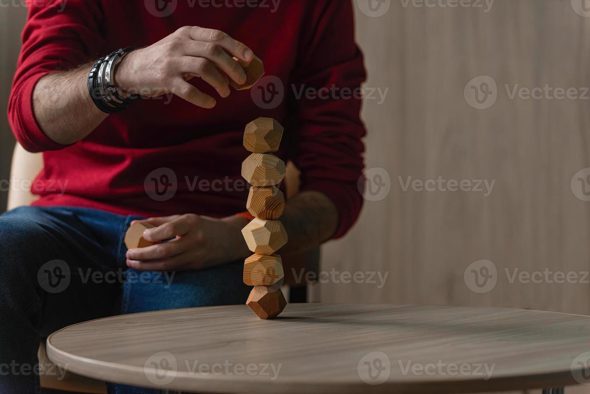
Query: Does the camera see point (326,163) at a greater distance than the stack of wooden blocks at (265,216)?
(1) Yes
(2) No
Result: 1
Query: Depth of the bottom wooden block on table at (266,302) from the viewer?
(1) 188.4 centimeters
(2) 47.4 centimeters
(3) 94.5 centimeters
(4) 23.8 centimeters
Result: 3
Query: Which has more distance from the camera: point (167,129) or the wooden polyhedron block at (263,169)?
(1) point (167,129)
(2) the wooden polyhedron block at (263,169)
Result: 1
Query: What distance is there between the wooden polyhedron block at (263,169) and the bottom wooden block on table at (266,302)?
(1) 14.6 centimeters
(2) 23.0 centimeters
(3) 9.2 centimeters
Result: 1
